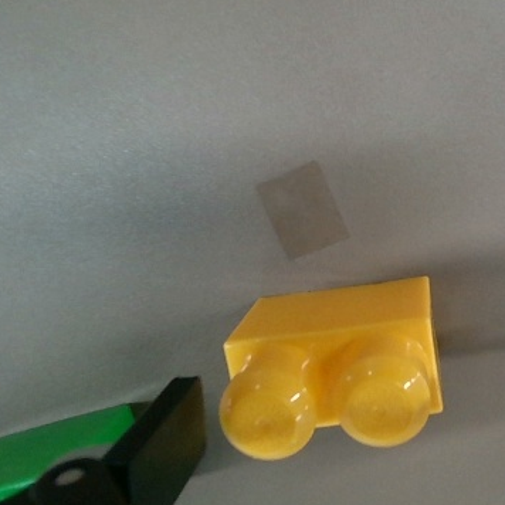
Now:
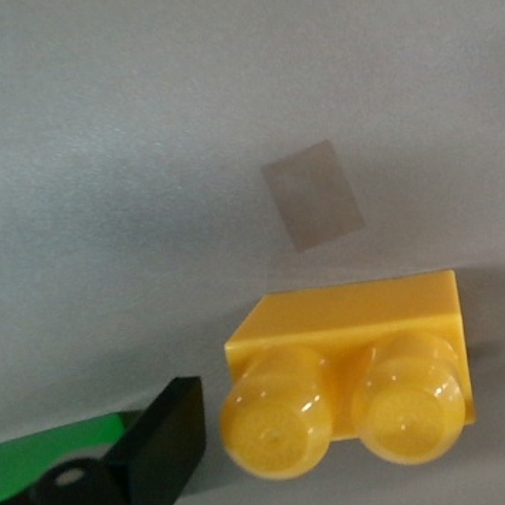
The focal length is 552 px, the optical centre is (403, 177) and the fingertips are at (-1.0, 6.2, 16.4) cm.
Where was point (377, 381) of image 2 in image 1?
[356, 376]
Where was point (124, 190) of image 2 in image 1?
[132, 205]
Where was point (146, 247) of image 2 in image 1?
[153, 256]
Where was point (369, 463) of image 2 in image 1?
[353, 447]
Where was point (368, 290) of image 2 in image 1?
[351, 294]
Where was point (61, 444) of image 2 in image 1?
[76, 434]
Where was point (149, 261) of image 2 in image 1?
[155, 268]
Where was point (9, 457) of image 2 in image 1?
[30, 444]
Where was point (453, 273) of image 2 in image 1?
[427, 278]
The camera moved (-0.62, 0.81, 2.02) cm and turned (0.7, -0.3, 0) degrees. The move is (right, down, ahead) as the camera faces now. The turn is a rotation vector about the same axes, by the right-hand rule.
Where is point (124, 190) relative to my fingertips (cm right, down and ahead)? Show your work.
In image 1: (132, 205)
Lens distortion: small
With the camera's turn undone = (132, 205) rotated by (-0.7, 0.3, 0) degrees = (135, 212)
Disparity in y = 212 - 190 = 22 px
Pixels from centre = 212 - 177 = 35 px
Depth = (focal length · move down - pixels from centre · move ahead) / disparity = (552 · 0.81 - 35 · 2.02) / 22 = (447.12 - 70.7) / 22 = 376.42 / 22 = 17.1 cm
Right of the camera = (x - centre x) · depth / focal length = (124 - 403) · 17.1 / 552 = -8.6 cm
Down from the camera = (y - centre y) · depth / focal length = (190 - 177) · 17.1 / 552 = 0.4 cm
From the fingertips = (right, down, depth) - fingertips = (-8.6, 0.4, 17.1) - (-1.0, 6.2, 16.4) = (-7.6, -5.8, 0.7) cm
Between the fingers? no
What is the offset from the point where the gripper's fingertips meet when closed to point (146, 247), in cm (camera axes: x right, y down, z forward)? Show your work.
In image 1: (153, 256)
Lens distortion: small
With the camera's turn undone = (153, 256) rotated by (-0.7, 0.3, 0) degrees = (156, 263)
Disparity in y = 263 - 247 = 16 px
Pixels from centre = 263 - 177 = 86 px
Depth = (focal length · move down - pixels from centre · move ahead) / disparity = (552 · 0.81 - 86 · 2.02) / 16 = (447.12 - 173.72) / 16 = 273.4 / 16 = 17.1 cm
Right of the camera = (x - centre x) · depth / focal length = (146 - 403) · 17.1 / 552 = -8.0 cm
Down from the camera = (y - centre y) · depth / focal length = (247 - 177) · 17.1 / 552 = 2.2 cm
From the fingertips = (right, down, depth) - fingertips = (-8.0, 2.2, 17.1) - (-1.0, 6.2, 16.4) = (-7.0, -4.0, 0.7) cm
Between the fingers? no
